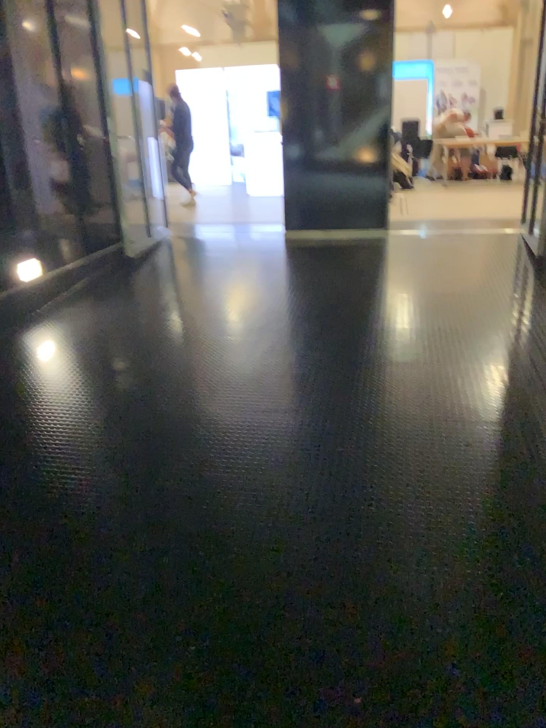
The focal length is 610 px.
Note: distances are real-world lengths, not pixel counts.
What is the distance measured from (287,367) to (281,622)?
1.81 m

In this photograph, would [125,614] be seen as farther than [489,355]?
No

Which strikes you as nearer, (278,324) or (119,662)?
(119,662)

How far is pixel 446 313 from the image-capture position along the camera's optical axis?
13.4ft

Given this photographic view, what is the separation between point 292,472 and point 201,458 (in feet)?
1.37

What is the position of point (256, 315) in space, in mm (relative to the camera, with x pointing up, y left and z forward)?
(323, 127, 4234)

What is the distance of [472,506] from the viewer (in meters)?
2.26

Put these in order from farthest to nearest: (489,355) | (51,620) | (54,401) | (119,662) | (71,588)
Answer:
(489,355) > (54,401) > (71,588) > (51,620) > (119,662)

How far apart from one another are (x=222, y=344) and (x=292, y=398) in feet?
2.87

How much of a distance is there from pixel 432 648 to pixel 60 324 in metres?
3.50

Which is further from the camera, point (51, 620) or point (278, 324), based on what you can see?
point (278, 324)

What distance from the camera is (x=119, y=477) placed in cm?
255

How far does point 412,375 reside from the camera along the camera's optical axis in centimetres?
327

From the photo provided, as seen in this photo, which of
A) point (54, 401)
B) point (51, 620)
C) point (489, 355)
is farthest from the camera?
point (489, 355)

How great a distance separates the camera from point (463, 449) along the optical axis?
260 centimetres

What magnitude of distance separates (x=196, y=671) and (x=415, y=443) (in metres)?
1.39

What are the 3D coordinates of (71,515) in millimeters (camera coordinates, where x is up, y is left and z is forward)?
(-589, 782, 2334)

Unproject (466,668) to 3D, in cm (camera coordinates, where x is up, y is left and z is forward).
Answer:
(-83, -52, 164)

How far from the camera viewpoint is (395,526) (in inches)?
86.0

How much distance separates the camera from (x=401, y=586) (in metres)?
1.92

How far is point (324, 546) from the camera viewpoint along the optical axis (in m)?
2.11

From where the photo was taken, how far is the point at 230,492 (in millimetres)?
2414

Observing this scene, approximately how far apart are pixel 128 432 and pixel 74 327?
1.68 m
